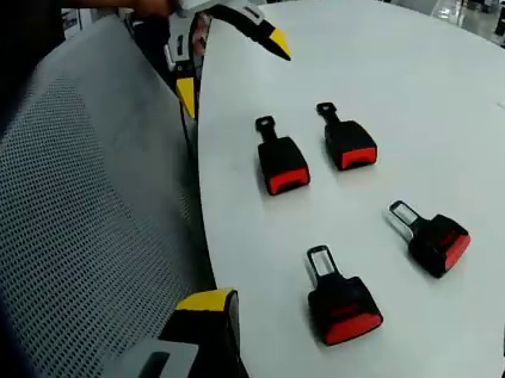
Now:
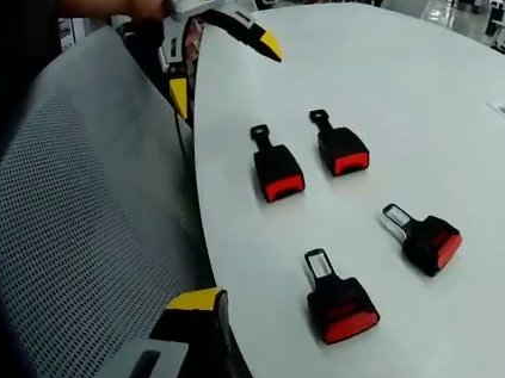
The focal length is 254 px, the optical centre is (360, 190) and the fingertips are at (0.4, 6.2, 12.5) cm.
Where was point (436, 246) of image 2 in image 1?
[443, 246]
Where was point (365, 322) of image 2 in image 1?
[368, 324]
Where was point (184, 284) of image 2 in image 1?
[183, 279]
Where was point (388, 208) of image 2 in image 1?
[395, 205]
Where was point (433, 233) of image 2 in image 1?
[441, 232]
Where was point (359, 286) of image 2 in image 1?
[363, 286]
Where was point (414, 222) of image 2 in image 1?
[422, 220]
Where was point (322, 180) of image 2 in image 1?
[328, 174]
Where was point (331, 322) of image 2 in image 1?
[333, 322]
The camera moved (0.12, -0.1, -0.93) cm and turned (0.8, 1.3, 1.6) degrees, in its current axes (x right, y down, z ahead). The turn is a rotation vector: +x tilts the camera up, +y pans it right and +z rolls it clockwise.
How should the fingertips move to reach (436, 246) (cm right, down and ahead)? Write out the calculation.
In image 1: (443, 246)
Lens distortion: small
Corrected for the turn = (443, 246) rotated by (-0.8, -1.3, -1.6) degrees = (438, 247)
Parallax in x = 438 - 436 = 2 px, too small to triangulate
Depth ≈ 24.0 cm
Right of the camera ≈ 7.5 cm
Down from the camera ≈ 5.6 cm
From the fingertips = (right, down, depth) - fingertips = (7.5, 5.6, 24.0) - (0.4, 6.2, 12.5) = (7.1, -0.6, 11.5) cm
Between the fingers? no
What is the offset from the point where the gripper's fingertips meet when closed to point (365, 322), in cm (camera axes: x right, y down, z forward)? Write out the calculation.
In image 1: (368, 324)
Lens distortion: too large to triangulate
Depth ≈ 19.5 cm
Right of the camera ≈ 0.4 cm
Down from the camera ≈ 11.3 cm
From the fingertips = (right, down, depth) - fingertips = (0.4, 11.3, 19.5) - (0.4, 6.2, 12.5) = (0.0, 5.1, 7.0) cm
Between the fingers? no
